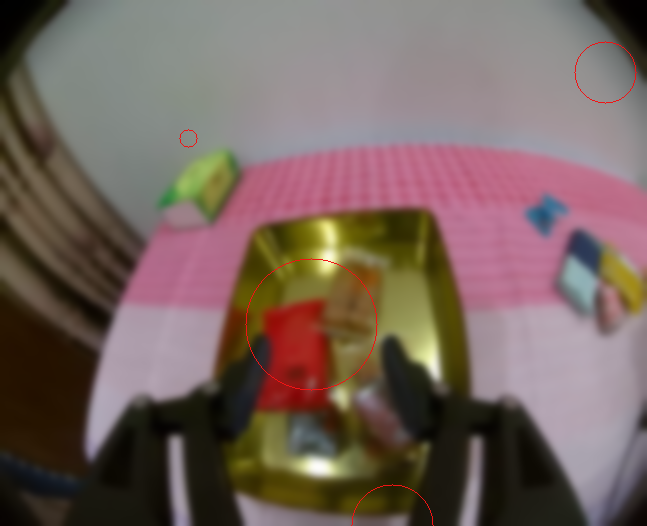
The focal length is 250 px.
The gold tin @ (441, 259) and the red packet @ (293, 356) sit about 142 millimetres from each other.
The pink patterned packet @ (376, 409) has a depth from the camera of 123 millimetres.
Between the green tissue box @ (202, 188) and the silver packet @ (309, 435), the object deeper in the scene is the green tissue box.
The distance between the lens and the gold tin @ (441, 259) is 193 millimetres.
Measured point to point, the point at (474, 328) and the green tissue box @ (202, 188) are 383 millimetres apart.
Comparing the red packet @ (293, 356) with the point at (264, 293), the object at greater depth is the point at (264, 293).
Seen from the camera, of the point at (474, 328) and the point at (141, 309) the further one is the point at (141, 309).
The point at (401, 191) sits 298 millimetres from the camera.
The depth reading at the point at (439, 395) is 71 millimetres.
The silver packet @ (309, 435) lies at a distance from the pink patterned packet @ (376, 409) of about 57 millimetres.
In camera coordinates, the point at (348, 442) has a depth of 154 millimetres.
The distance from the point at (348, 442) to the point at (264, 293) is 160 millimetres.
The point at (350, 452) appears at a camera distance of 151 millimetres.
